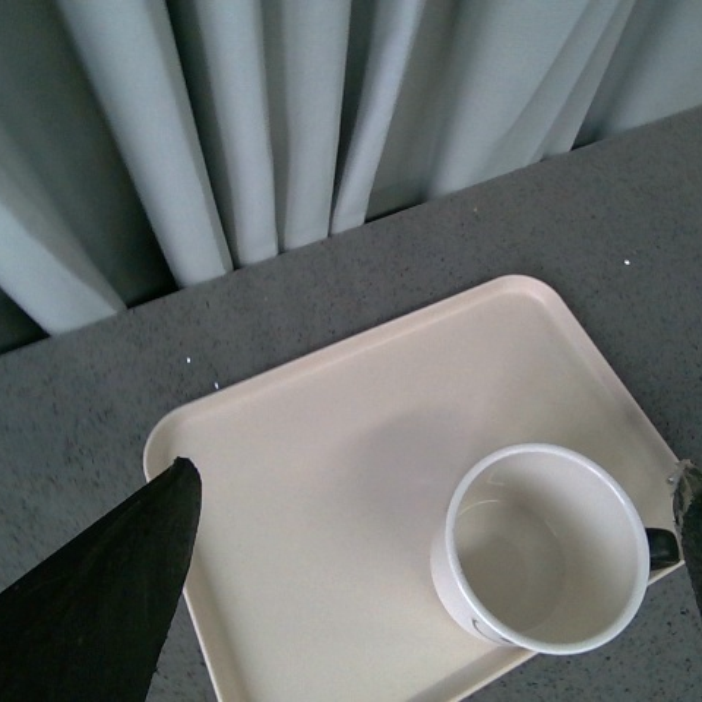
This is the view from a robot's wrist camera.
From the image, the width of the mug at x=541, y=549 is estimated at 0.094 m.
From the look of it, the plate at x=353, y=440 is 0.376 m from the camera.
Looking through the camera, the mug at x=541, y=549 is about 0.347 m away.
The distance separating the plate at x=353, y=440 and the mug at x=541, y=549 is roughly 0.132 m.
